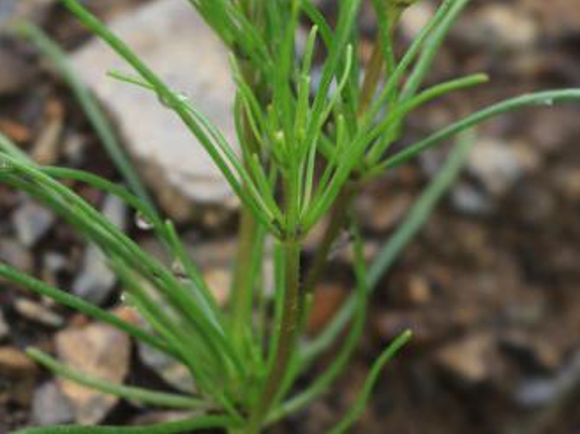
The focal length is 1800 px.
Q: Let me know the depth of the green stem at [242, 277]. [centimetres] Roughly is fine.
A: roughly 32 cm
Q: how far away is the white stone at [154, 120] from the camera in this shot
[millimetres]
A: roughly 360 mm
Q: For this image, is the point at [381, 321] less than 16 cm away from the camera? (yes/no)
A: no
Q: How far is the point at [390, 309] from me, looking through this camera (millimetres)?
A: roughly 380 mm
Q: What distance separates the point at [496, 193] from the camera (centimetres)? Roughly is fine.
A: roughly 40 cm
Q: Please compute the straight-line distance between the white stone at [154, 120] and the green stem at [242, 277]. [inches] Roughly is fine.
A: roughly 2 in
